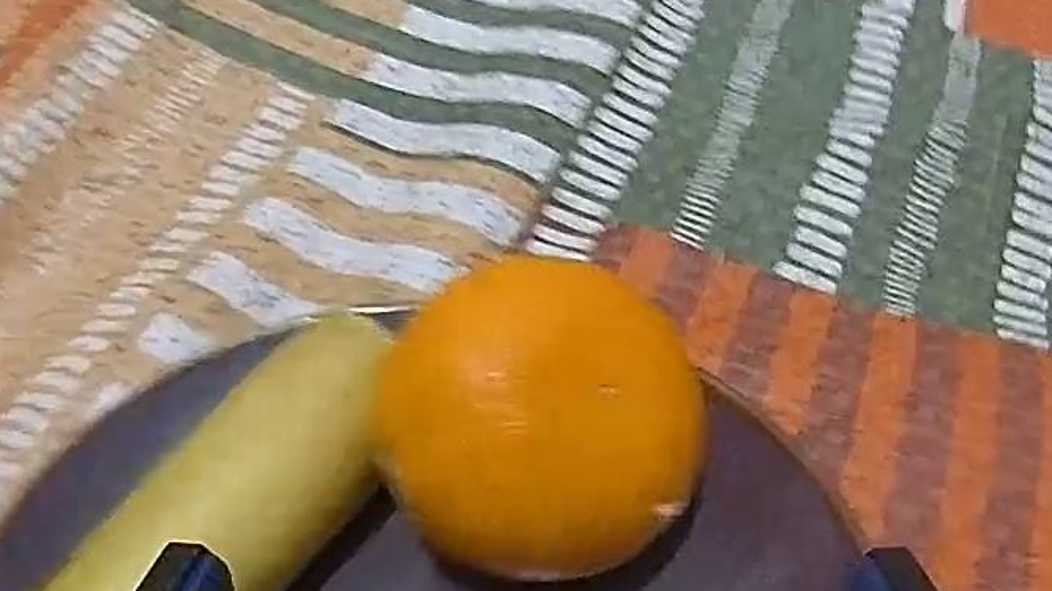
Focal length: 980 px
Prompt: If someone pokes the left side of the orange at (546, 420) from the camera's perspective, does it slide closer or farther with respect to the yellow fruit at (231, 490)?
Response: farther

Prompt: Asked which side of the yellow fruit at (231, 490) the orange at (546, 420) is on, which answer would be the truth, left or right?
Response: right

